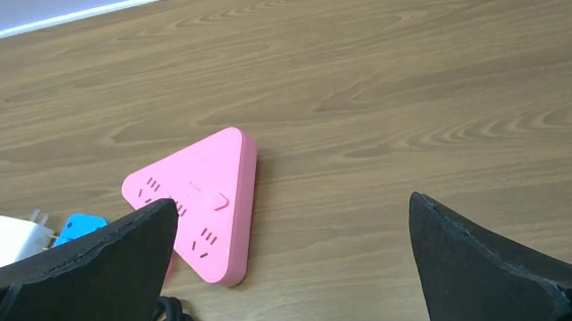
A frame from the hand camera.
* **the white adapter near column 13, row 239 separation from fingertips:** 36.7 cm
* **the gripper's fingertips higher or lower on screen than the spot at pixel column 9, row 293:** higher
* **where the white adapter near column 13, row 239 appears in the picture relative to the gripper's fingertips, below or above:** below
